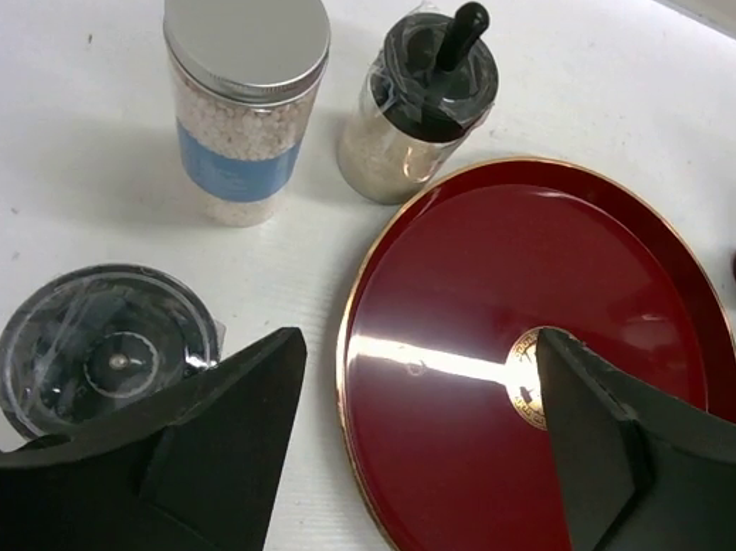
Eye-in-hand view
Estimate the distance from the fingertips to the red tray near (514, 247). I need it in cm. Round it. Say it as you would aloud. twenty-five centimetres
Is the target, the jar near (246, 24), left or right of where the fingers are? left
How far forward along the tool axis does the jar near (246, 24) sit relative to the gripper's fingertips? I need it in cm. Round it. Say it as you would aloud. twelve centimetres
